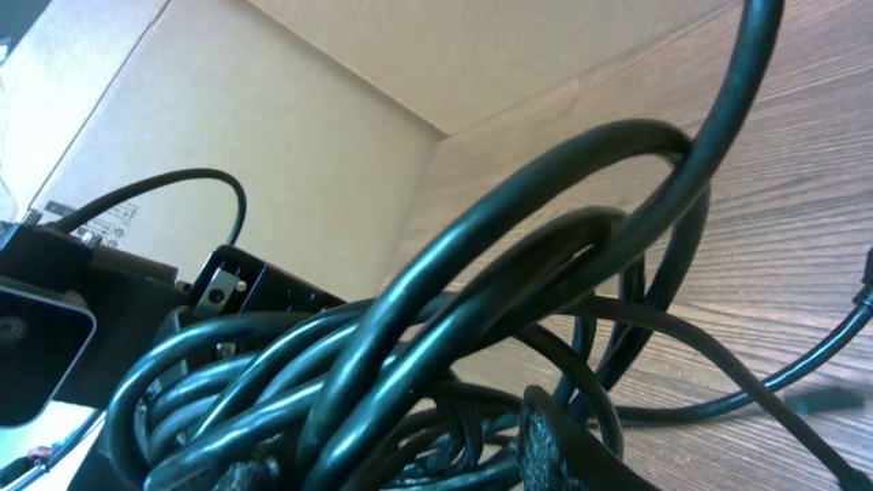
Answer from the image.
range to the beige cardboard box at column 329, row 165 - 1045 mm.
